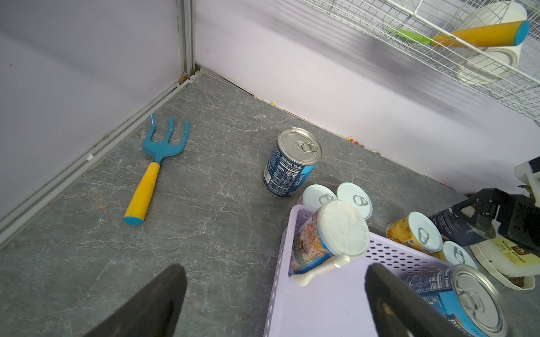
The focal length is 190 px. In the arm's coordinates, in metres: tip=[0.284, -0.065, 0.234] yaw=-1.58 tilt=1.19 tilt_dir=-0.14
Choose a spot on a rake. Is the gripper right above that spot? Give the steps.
Rake: at (157, 163)
Spot straight below the gripper: (220, 311)
Error right in the image: about -0.148 m
Error up in the image: about 0.198 m
Image right, in the arm's axes = (cos(yaw), sin(yaw)) = (cos(-1.58), sin(-1.58)) = (-0.009, -1.000)
Image up, in the arm's axes = (-sin(yaw), cos(yaw)) = (1.000, -0.009)
Move = error right * image right + error up * image up = -0.148 * (-0.009, -1.000) + 0.198 * (1.000, -0.009) = (0.199, 0.146) m
Target = tip + move = (0.284, -0.065) + (0.199, 0.146) = (0.483, 0.081) m
Distance to move = sqrt(0.199^2 + 0.146^2) = 0.247 m
Lined up (within 0.02 m)? 0.247 >= 0.02, so no
